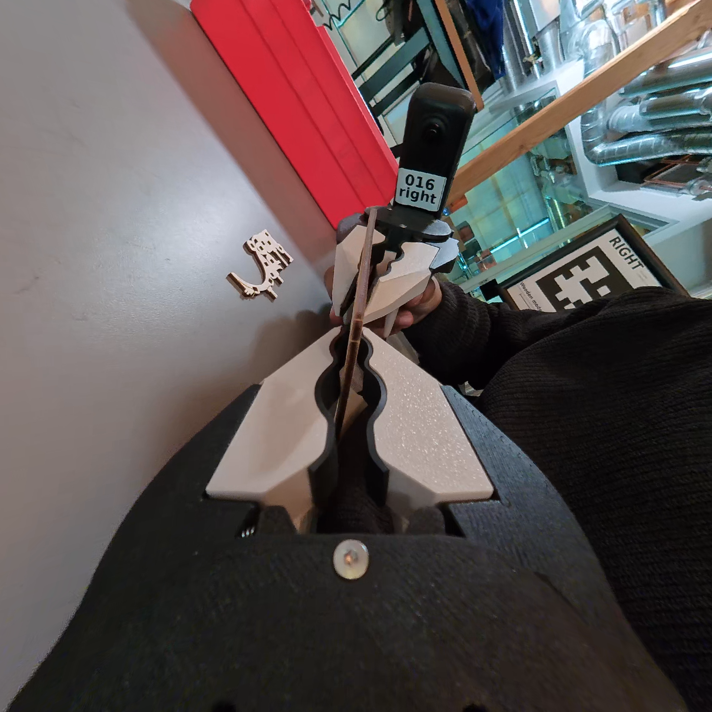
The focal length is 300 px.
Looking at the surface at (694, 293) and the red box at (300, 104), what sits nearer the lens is the red box at (300, 104).
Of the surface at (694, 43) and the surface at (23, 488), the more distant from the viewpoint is the surface at (694, 43).
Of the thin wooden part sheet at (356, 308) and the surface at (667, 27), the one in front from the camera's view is the thin wooden part sheet at (356, 308).
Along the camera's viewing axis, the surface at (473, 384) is 0.45 m out.
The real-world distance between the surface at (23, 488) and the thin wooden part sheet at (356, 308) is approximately 0.11 m.
